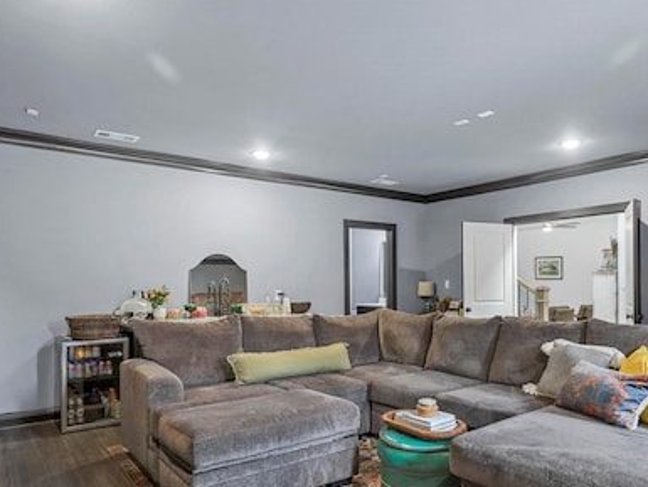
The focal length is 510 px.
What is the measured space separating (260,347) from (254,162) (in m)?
2.37

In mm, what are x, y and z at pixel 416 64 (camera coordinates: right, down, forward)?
(587, -1096, 3177)

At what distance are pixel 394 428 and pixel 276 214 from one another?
3861mm

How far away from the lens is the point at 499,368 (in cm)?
366

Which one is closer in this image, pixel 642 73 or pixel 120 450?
pixel 642 73

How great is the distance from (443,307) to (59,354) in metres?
4.55

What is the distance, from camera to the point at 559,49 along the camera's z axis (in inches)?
113

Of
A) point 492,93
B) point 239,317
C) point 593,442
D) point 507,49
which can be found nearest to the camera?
point 593,442

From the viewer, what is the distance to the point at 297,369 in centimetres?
403

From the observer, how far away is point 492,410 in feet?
9.92

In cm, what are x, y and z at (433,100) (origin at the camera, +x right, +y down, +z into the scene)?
(83, -105, 377)

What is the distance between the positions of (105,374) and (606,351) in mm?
4158

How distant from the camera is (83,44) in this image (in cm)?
306

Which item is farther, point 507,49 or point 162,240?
point 162,240

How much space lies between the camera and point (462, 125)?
4329 mm

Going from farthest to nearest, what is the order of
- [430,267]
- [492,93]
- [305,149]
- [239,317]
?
1. [430,267]
2. [305,149]
3. [239,317]
4. [492,93]

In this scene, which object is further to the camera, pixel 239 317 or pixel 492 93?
pixel 239 317

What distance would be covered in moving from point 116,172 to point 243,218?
1.38m

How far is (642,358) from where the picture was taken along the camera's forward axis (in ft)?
8.95

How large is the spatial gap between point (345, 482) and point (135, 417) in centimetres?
144

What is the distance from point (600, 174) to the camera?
17.7ft

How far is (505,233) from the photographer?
6271 millimetres

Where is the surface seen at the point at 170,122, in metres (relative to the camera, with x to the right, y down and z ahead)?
(-1.24, -0.98, 4.43)
